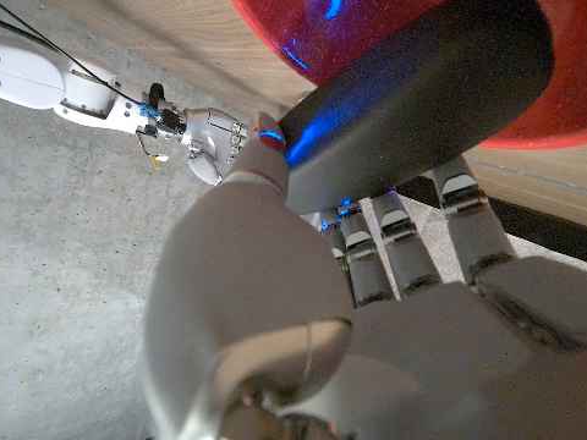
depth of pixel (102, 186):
0.870 m
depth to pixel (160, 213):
1.017 m
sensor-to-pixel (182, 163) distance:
1.006 m
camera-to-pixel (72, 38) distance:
0.740 m
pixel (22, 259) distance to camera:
0.799 m
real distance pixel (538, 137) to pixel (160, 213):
1.075 m
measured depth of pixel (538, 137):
0.125 m
